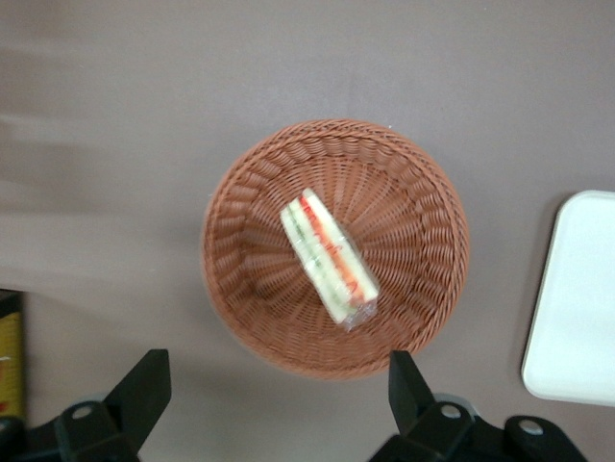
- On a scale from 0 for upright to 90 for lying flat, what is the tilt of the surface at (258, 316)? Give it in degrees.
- 36°
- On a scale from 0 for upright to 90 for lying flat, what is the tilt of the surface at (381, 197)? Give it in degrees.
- 83°
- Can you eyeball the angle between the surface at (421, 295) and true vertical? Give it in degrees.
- 31°
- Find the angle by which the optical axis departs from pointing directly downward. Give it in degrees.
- 11°
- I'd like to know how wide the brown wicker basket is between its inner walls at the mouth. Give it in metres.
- 0.273m
